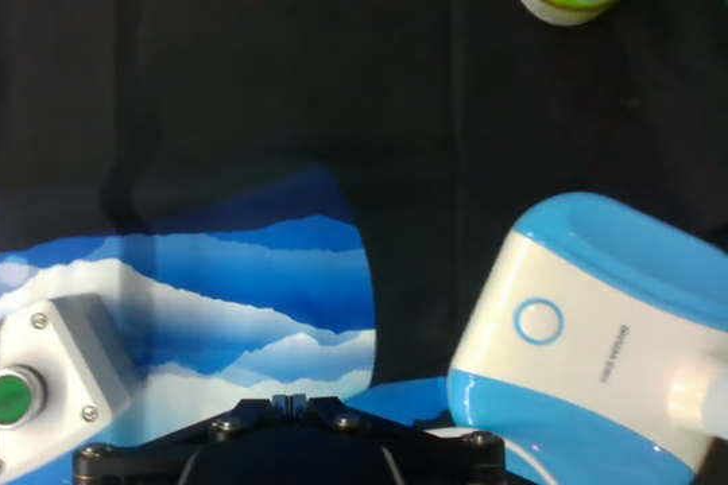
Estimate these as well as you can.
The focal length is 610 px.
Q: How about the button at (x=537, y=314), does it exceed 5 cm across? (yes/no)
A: no
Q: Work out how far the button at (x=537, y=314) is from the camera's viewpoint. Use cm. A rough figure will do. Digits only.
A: 30
